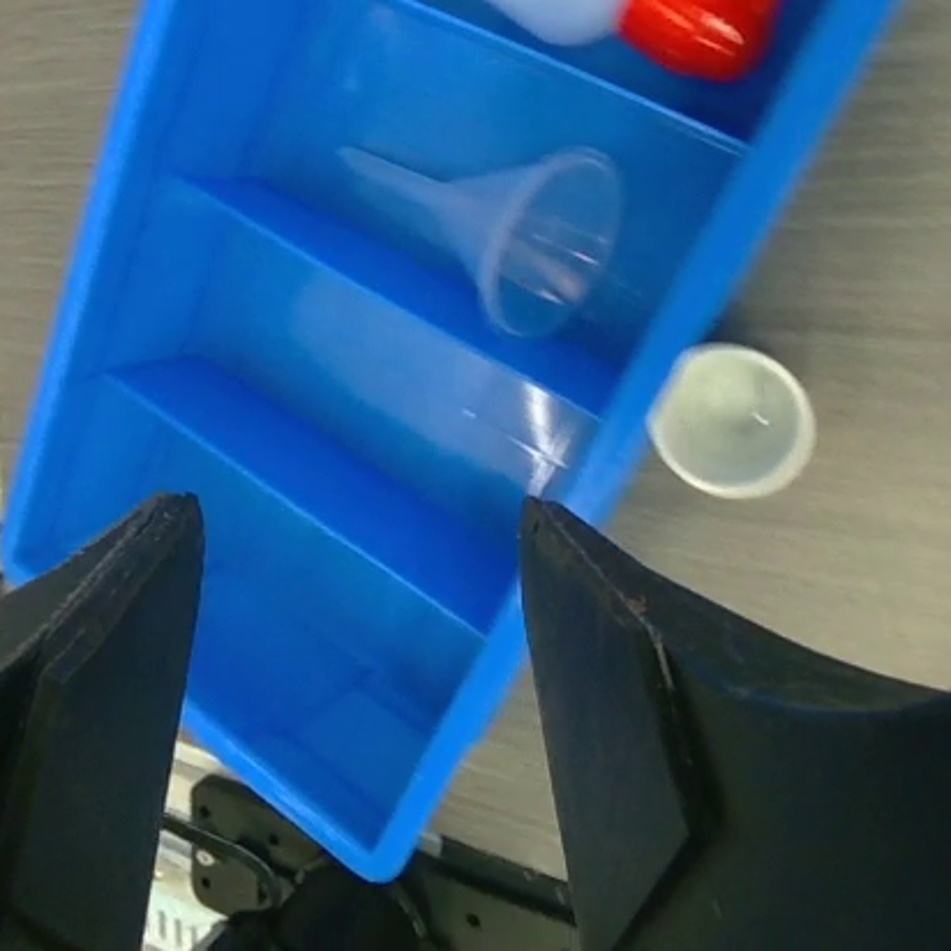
[request] Is the tool center point of the end effector to the right of the translucent funnel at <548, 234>?
[reply] nope
[request] Which direction, right or left, would a robot push the blue divided bin at <271, 356> to get it to the translucent funnel?
[reply] right
[request] If the blue divided bin at <271, 356> had to go to where the red nozzle at <702, 10> is, what would the move be in the camera's left/right, up/down and forward/back directions? Give it in meters. Roughly is fine.
[reply] right 0.13 m; up 0.09 m; back 0.14 m
[request] Which way in the image, up or down, should the robot move the red nozzle to put it at the translucent funnel?
[reply] down
